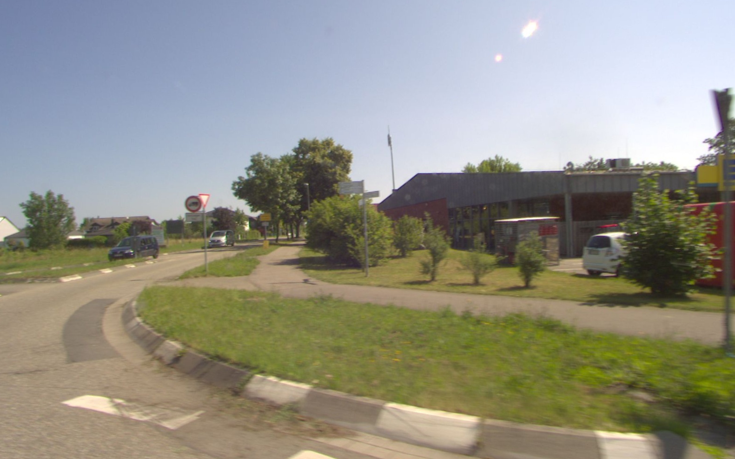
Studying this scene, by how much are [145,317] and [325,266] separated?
513 inches

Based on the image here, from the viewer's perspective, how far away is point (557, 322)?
6766mm

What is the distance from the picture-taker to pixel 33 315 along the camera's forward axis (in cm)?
877

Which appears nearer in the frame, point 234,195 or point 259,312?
point 259,312

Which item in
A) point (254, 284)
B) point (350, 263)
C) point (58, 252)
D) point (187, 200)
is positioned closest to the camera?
point (254, 284)

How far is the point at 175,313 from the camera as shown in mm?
7656

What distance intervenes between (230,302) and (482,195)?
93.6ft

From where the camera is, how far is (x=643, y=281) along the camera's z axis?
10.3 metres

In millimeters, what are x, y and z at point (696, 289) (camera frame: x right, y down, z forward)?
(8316, 1447, 11467)

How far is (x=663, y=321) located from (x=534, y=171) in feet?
71.9

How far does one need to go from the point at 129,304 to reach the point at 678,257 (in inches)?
453

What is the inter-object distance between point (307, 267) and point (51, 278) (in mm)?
9263

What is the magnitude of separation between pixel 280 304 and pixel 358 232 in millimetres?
10605

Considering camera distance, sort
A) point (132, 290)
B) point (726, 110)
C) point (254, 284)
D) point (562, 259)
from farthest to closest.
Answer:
point (562, 259)
point (254, 284)
point (132, 290)
point (726, 110)

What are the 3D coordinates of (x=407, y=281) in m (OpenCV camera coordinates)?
(1.26, 1.57, 14.25)

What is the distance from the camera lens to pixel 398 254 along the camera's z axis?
25249mm

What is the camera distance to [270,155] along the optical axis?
144ft

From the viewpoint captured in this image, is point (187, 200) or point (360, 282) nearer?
point (360, 282)

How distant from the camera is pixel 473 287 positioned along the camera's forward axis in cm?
1241

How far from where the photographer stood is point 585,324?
730 cm

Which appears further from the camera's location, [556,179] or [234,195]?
[234,195]

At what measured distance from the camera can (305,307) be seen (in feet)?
28.9

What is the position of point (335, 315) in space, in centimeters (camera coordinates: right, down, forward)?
(-53, 139, 766)
